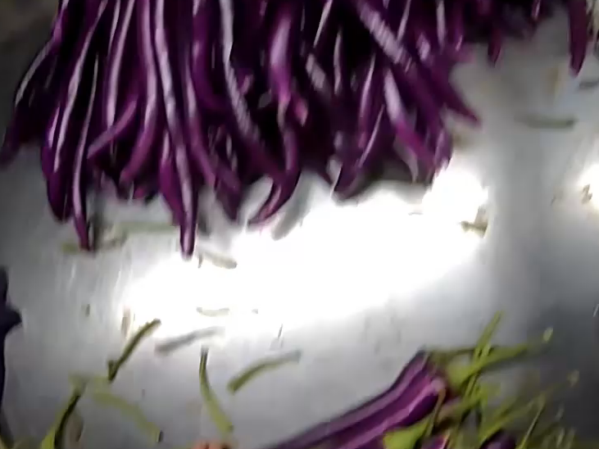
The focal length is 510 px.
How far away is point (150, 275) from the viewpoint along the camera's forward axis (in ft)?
1.704

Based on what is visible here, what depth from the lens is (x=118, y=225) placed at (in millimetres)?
539

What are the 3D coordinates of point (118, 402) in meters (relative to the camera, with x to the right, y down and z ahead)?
(-0.198, 0.188, 0.496)

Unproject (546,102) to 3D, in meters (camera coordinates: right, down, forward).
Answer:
(0.270, -0.140, 0.500)

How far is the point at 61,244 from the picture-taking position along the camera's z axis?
545 millimetres

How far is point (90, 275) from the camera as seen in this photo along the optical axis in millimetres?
533

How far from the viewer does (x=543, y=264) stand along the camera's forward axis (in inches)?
18.58

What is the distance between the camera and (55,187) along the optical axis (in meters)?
0.515

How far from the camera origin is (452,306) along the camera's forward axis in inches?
18.43

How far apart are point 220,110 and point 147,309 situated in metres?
0.224

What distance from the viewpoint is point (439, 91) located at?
444 millimetres

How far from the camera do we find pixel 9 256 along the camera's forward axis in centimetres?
55.4

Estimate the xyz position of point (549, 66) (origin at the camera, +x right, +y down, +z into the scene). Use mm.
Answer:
(282, -186, 508)
